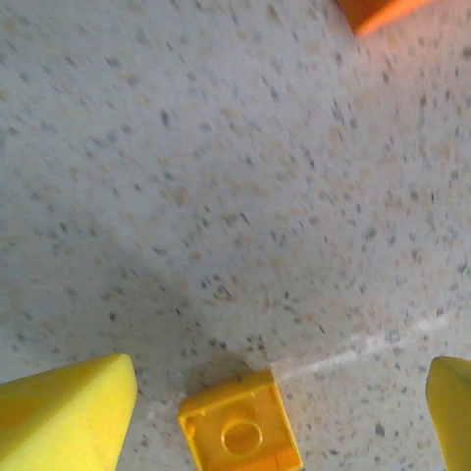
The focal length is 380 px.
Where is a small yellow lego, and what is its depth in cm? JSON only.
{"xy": [234, 424], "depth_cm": 12.1}
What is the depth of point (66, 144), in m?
0.12
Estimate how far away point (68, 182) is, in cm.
11.6
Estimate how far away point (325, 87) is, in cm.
12.4
